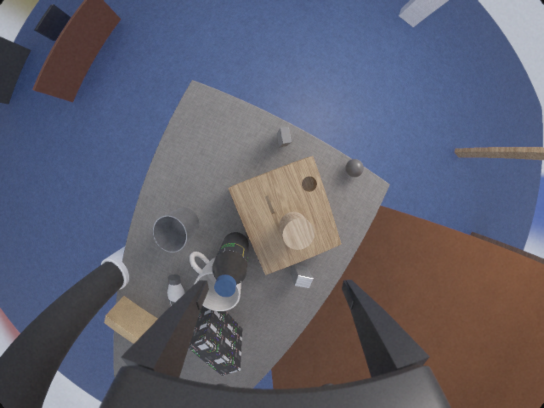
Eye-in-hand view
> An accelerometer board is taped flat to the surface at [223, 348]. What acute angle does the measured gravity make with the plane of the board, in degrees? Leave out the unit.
1
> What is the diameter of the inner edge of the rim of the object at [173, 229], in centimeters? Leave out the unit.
7
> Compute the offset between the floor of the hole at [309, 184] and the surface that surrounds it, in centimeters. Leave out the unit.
2
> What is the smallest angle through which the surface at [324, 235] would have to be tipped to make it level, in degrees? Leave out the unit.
0
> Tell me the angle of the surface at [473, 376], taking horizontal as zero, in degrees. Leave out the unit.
90
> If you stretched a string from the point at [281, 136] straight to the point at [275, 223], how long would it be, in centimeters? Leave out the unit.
16
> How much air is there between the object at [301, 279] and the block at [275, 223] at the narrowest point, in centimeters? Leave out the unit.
3
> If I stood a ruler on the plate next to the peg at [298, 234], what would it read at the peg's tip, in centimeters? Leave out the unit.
5
